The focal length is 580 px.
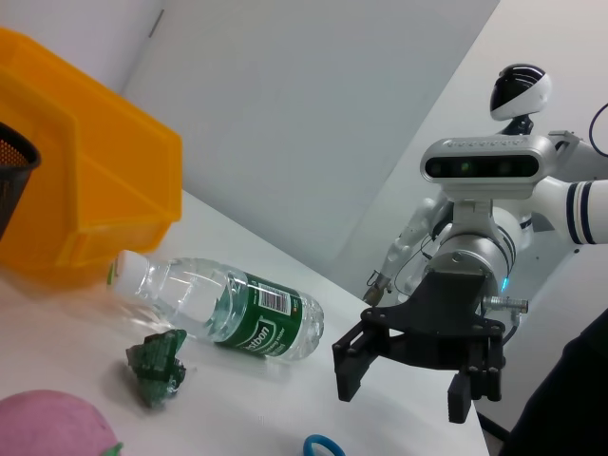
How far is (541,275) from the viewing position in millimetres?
1998

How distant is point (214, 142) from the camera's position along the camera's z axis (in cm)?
85.6

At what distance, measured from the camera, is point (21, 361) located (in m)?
0.326

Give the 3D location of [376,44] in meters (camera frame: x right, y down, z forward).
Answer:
(0.107, -0.254, 0.792)

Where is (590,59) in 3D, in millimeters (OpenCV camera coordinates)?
(1124, -659, 2246)

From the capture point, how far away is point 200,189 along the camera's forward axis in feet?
2.864

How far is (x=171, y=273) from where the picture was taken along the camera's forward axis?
430 millimetres

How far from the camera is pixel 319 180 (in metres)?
0.837

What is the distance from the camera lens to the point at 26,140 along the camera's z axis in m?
0.329

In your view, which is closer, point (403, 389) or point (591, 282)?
point (403, 389)

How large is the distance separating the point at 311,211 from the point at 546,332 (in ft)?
6.895

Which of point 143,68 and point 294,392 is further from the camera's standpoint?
point 143,68

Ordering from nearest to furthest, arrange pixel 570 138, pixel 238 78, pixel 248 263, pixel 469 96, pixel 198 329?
pixel 198 329 < pixel 248 263 < pixel 238 78 < pixel 570 138 < pixel 469 96

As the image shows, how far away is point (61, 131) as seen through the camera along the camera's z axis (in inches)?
14.48

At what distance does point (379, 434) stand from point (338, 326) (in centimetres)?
19.8

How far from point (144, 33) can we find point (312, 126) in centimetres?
27.1

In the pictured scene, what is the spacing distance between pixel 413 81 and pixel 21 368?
630mm

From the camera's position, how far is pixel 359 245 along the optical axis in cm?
265.1

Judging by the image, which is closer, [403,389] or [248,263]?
[403,389]

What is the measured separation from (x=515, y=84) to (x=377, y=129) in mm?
1387

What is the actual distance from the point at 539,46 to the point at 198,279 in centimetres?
223.1

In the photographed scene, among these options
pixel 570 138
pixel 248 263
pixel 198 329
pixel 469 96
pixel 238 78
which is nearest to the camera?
pixel 198 329

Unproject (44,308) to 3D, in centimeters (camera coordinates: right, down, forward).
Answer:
(-16.7, 5.1, 38.4)
